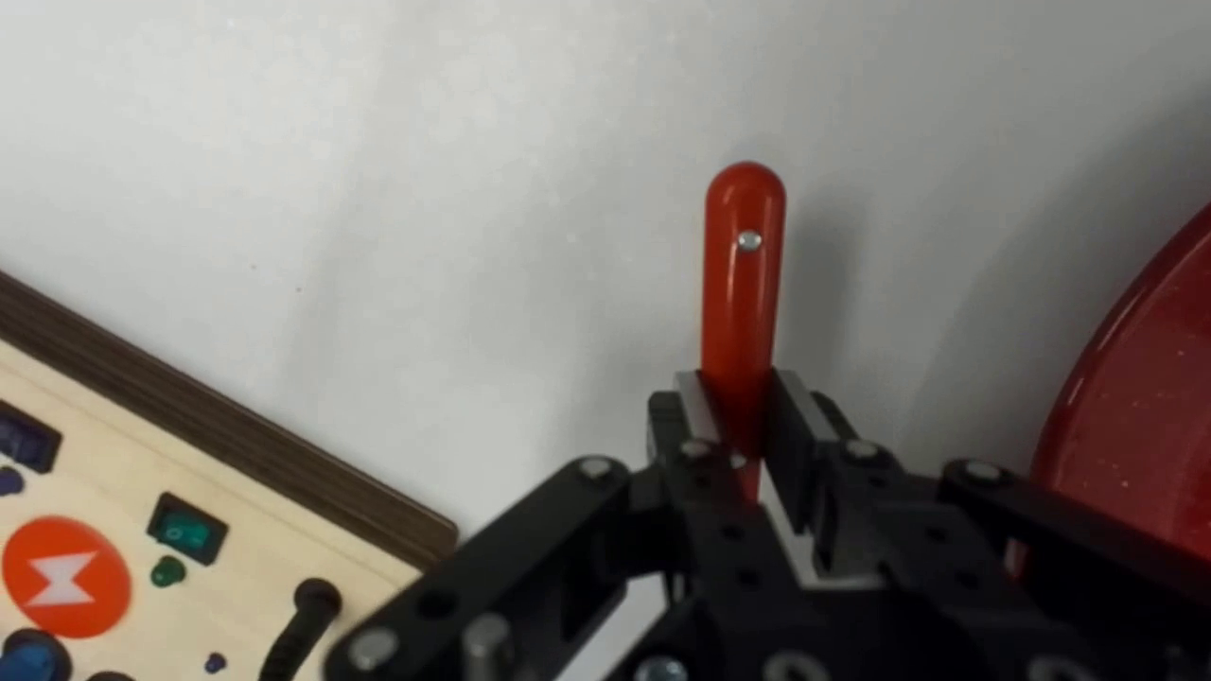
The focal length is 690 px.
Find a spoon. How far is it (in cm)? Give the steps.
Pixel: (744, 275)
Edges: (702, 327), (773, 333)
Size in the image = √((773 - 702)² + (333 - 327)²) = 71 px
Actual size ≈ 1.6 cm
Distance = focal length × actual size / size in the image = 690 × 1.6 / 71 = 15.5 cm
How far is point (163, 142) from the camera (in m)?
0.201
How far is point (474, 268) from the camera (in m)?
0.200
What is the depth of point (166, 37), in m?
0.194
